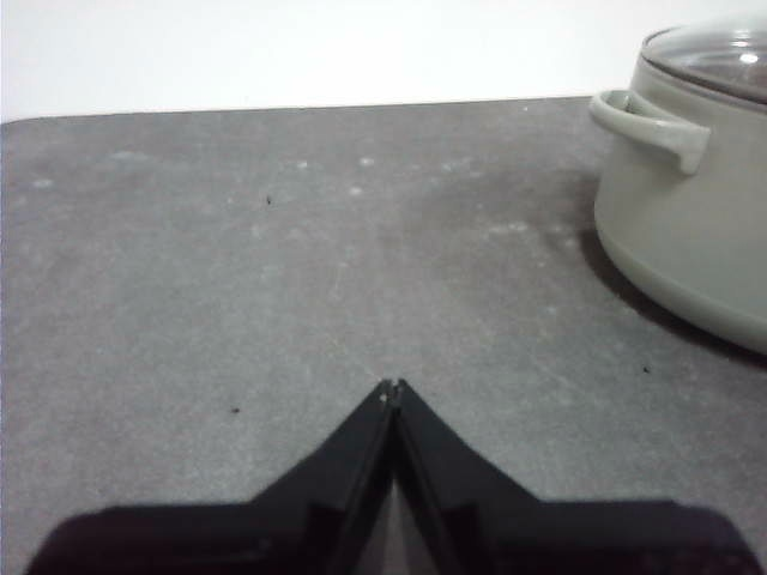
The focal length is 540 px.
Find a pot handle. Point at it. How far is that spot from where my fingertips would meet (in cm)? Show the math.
Where the fingertips would meet: at (392, 398), depth ≈ 13.3 cm
Pot handle: at (616, 108), depth ≈ 30.5 cm
Ahead = object depth - fingertip depth = 30.5 - 13.3 = 17.2 cm
Right of the fingertips ≈ 12.5 cm
Down from the fingertips ≈ -12.7 cm
Distance = sqrt(ahead^2 + right^2 + down^2) = sqrt(17.2^2 + 12.5^2 + (-12.7)^2) = 24.8 cm
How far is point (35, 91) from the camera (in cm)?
63.3
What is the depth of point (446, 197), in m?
0.473
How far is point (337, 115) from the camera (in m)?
0.665
